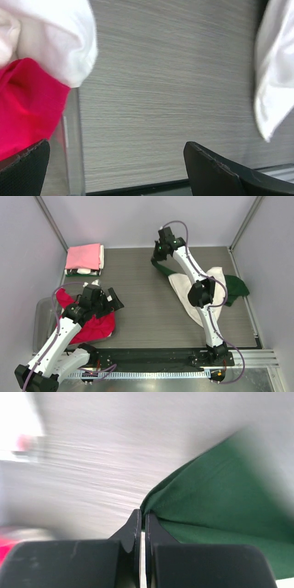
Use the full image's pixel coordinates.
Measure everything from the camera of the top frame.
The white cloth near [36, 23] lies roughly 114 mm from the fingertips.
